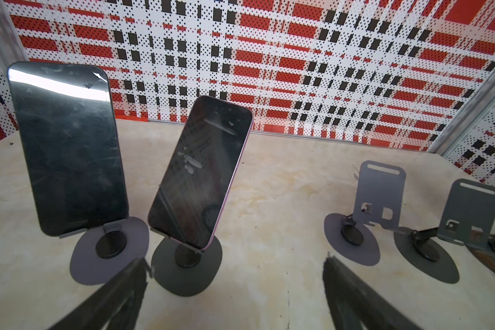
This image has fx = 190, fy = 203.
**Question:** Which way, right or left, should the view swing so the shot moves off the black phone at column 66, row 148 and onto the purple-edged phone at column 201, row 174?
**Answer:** right

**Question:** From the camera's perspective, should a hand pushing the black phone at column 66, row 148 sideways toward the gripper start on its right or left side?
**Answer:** left

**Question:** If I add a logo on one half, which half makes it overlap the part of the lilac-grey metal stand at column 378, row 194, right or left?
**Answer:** right

